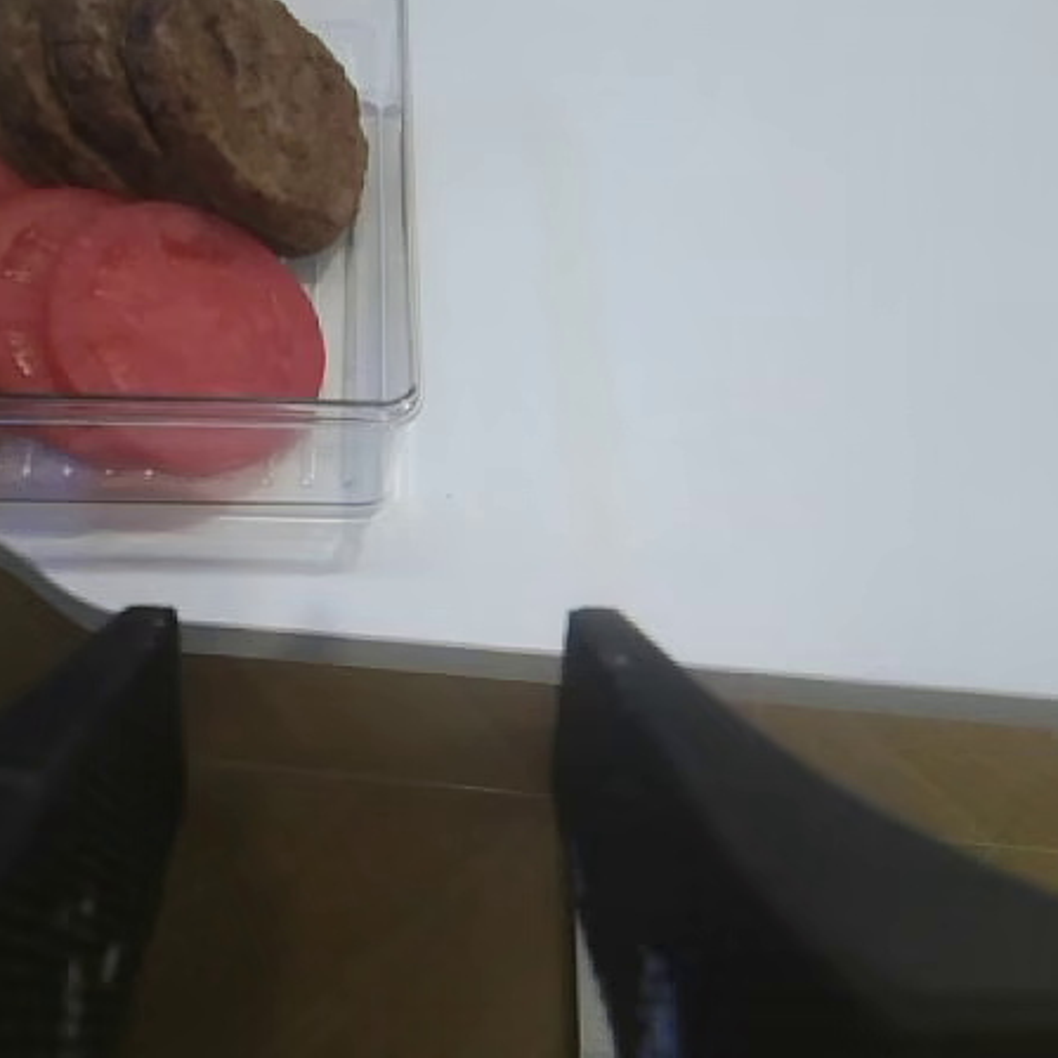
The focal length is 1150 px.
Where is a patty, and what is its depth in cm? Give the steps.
Pixel: (253, 107)
Opposite edges: (141, 1), (353, 213)
Apparent size = √((353 - 141)² + (213 - 1)²) = 300 px
Physical size ≈ 8.6 cm
Depth = focal length · physical size / apparent size = 1150 · 8.6 / 300 = 33.0 cm
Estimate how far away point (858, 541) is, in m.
0.315
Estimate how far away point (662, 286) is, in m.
0.368
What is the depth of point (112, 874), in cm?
9.5
